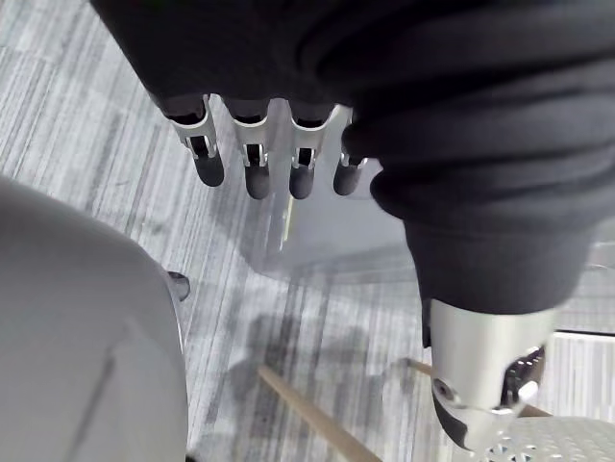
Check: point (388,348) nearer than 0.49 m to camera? no
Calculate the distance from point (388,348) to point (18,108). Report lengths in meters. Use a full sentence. Going straight from point (388,348) to point (18,108) covers 0.891 m.
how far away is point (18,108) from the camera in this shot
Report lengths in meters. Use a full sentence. The range from the camera to point (18,108) is 0.506 m.
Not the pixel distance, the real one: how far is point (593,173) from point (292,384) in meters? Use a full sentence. The distance from point (593,173) to point (292,384) is 0.658 m.
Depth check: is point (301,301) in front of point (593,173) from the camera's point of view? no
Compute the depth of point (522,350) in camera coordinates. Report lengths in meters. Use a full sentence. Point (522,350) appears at a camera distance of 0.072 m.
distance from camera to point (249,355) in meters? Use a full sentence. Along the camera's viewing axis, point (249,355) is 0.593 m out.
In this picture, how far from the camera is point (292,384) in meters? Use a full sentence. Looking through the camera, point (292,384) is about 0.617 m away.
